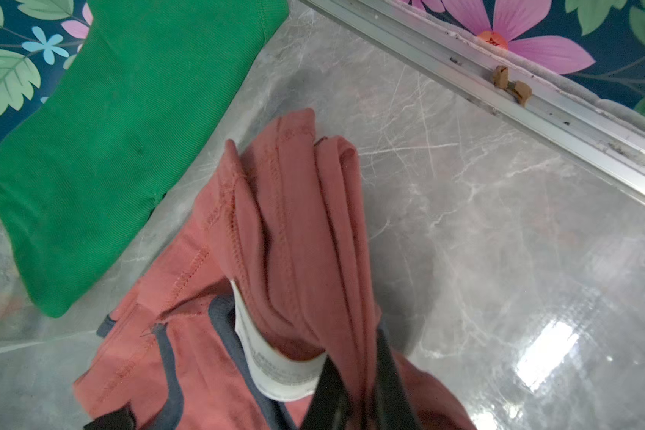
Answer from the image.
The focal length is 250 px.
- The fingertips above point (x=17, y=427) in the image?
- Yes.
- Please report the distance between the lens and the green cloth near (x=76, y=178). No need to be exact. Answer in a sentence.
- Looking through the camera, the green cloth near (x=76, y=178) is about 236 millimeters away.
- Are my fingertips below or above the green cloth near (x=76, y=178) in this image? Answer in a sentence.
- In the image, the fingertips are below the green cloth near (x=76, y=178).
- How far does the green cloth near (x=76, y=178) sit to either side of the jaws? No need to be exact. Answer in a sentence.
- Seen from the wrist camera, the green cloth near (x=76, y=178) is offset from the fingertips by 256 millimeters left.
